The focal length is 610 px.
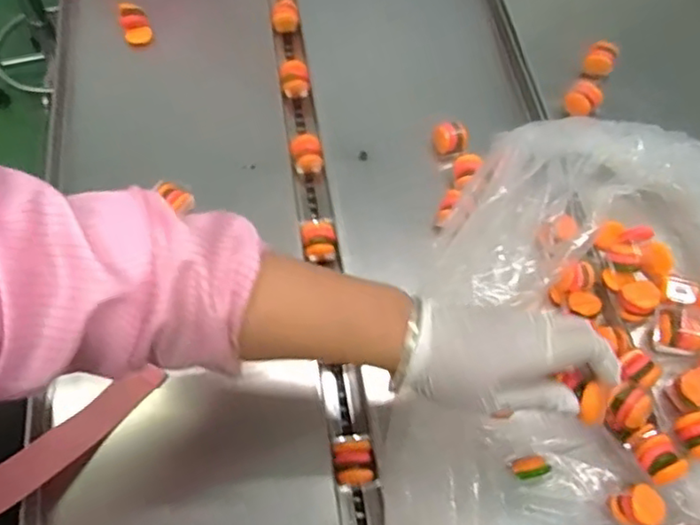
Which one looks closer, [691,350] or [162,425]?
[691,350]

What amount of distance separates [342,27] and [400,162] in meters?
0.343

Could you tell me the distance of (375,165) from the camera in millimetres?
1513

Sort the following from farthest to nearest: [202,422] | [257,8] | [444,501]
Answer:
1. [257,8]
2. [202,422]
3. [444,501]

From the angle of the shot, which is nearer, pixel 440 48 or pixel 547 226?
pixel 547 226

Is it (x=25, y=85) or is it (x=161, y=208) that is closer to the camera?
(x=161, y=208)

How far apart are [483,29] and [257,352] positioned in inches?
43.74

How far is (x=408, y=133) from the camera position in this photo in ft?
4.853

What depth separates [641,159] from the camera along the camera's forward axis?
0.533 meters

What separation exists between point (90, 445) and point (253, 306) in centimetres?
22.9

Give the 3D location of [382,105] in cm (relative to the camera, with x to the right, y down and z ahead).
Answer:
(8.0, -38.9, 150.6)

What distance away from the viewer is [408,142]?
4.892 ft

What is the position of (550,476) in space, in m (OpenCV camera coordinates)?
(0.158, 0.168, 0.476)

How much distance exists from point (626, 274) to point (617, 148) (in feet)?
0.379

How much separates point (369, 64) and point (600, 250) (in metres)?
1.046

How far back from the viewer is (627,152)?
0.542m

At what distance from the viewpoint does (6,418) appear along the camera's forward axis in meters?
0.559

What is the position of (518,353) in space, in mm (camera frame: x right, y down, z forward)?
(102, 55, 366)

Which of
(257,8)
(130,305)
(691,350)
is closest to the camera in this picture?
(130,305)

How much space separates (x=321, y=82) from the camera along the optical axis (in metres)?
1.521

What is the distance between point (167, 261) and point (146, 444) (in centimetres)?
33.0

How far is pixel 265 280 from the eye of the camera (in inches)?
13.76

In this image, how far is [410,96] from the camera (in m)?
1.438
